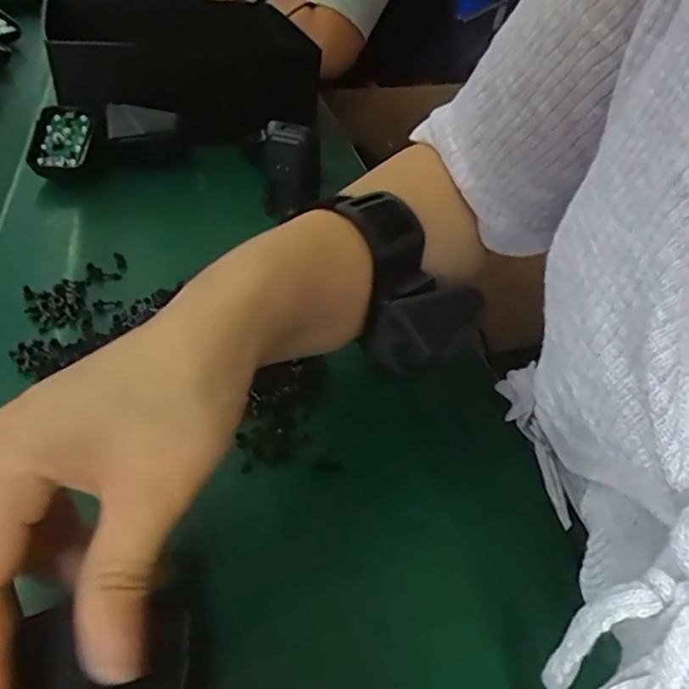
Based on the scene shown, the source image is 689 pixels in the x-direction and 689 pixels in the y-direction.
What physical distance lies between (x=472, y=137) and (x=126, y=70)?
446 millimetres

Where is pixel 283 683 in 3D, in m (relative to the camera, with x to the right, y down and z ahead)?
(-0.025, 0.137, 0.237)

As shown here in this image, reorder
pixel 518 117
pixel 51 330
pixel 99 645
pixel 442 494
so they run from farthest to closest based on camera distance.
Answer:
1. pixel 51 330
2. pixel 442 494
3. pixel 518 117
4. pixel 99 645

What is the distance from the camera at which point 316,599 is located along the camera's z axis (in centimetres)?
26.0

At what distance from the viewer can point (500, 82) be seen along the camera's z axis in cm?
25.8

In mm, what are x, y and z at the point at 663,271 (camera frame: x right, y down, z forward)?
(79, -18, 145)

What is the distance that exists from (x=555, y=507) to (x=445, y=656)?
0.084m

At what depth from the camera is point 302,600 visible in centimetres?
25.8

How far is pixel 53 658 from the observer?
0.583ft

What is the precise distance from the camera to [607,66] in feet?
0.713

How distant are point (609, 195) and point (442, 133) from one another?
13.9 centimetres

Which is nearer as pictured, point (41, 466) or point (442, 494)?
point (41, 466)

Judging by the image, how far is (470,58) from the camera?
1417 mm

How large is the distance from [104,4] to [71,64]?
0.131 m

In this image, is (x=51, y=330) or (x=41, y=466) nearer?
(x=41, y=466)

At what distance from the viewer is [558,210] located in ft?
0.939

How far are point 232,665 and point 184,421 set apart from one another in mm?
122

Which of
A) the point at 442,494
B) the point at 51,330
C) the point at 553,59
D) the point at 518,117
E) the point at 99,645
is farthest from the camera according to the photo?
the point at 51,330

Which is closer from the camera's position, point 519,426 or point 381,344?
point 381,344

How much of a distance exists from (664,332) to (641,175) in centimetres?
4.9

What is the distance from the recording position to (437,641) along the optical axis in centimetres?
25.5

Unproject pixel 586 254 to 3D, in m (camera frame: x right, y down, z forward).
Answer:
(0.075, -0.028, 0.180)

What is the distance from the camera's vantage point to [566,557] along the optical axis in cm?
26.8
